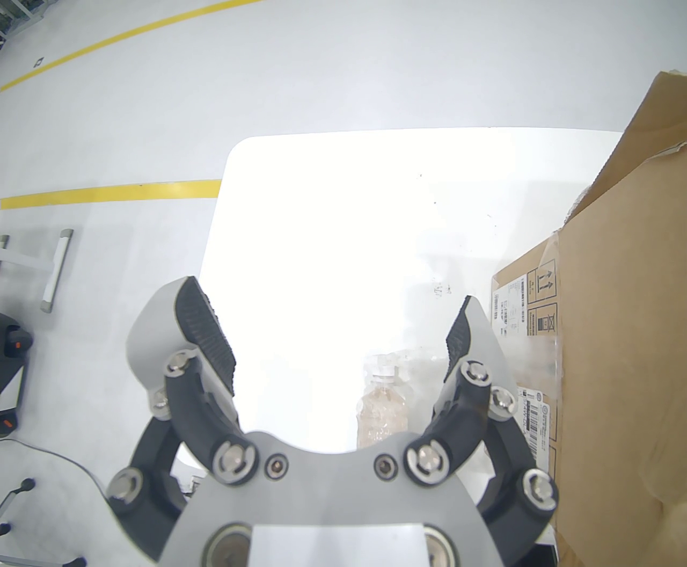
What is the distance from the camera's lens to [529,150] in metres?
0.41

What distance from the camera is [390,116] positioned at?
1.19 m

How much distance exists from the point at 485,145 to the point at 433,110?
953 millimetres

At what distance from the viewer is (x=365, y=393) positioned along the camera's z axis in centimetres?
35.9

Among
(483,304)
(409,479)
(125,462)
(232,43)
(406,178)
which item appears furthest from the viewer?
(232,43)

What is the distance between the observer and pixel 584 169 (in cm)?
39.1

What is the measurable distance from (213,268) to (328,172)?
0.874 feet

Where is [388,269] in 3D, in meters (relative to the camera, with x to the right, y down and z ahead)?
(0.081, -0.027, 0.396)

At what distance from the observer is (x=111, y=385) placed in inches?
44.72

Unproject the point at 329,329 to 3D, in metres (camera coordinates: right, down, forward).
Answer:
(-0.009, 0.065, 0.390)

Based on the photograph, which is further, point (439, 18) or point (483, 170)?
point (439, 18)

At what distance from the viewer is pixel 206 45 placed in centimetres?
156.8

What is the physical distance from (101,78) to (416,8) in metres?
2.24

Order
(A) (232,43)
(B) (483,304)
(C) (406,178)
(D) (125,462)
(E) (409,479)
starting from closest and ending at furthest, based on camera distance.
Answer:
(E) (409,479) < (B) (483,304) < (C) (406,178) < (D) (125,462) < (A) (232,43)

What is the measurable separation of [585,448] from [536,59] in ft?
5.81

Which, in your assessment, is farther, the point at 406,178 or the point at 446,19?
the point at 446,19

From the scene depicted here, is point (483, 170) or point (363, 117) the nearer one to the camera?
point (483, 170)

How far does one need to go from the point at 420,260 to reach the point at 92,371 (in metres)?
1.59

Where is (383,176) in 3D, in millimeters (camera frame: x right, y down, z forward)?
(83, -188, 439)

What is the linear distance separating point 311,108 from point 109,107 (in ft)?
4.85

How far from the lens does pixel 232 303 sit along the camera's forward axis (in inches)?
16.85

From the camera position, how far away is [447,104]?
1.15m

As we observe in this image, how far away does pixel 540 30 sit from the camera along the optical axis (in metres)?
1.17
